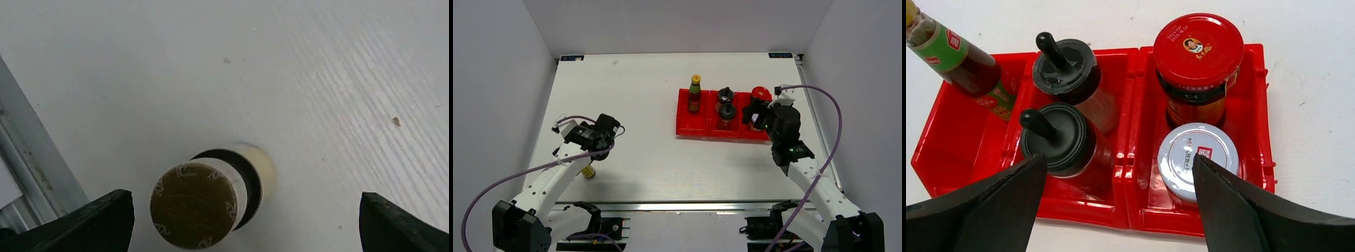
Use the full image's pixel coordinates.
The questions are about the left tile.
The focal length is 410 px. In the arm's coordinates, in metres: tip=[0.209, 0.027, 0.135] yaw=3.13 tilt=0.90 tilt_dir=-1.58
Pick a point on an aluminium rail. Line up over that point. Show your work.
Aluminium rail: pixel (31, 166)
Going straight down, the gripper lands at: (243, 200)
Offset right in the image ≈ -0.162 m
Offset up in the image ≈ 0.010 m
Image right, in the arm's axes = (cos(yaw), sin(yaw)) = (cos(3.13), sin(3.13)) = (-1.000, 0.012)
Image up, in the arm's axes = (-sin(yaw), cos(yaw)) = (-0.012, -1.000)
Move = offset right × image right + offset up × image up = -0.162 × (-1.000, 0.012) + 0.010 × (-0.012, -1.000) = (0.162, -0.012) m
Goal = tip + move = (0.209, 0.027) + (0.162, -0.012) = (0.371, 0.015) m
Distance to move = √(0.162² + (-0.012)²) = 0.162 m
Lined up before the move (within 0.02 m)? 0.162 ≥ 0.02, so no
